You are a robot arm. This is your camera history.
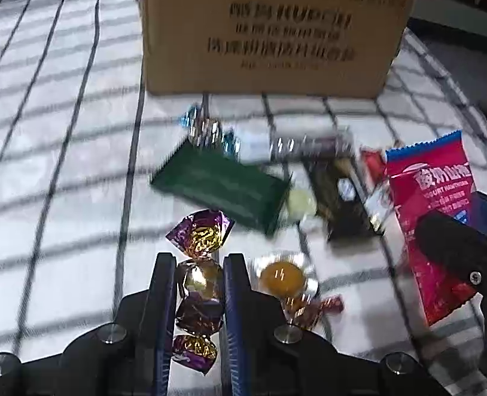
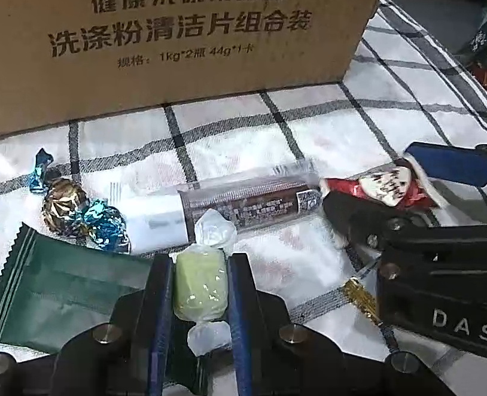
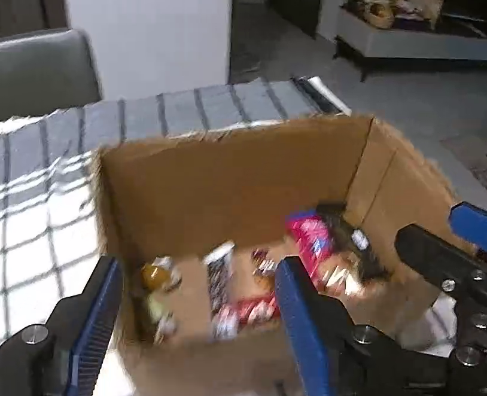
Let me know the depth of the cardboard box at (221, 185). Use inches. It's 11.6 inches away.
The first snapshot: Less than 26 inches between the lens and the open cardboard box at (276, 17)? yes
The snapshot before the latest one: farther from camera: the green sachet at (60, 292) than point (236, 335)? yes
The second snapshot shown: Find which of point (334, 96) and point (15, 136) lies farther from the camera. Point (334, 96) is the farther one.
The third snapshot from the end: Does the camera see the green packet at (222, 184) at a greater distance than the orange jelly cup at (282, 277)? yes
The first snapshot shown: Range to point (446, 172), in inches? Somewhere near 5.8 inches.
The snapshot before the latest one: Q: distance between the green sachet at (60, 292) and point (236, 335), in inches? Around 3.1 inches, point to point.
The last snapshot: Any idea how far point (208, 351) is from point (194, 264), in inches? Roughly 7.4 inches in a straight line.
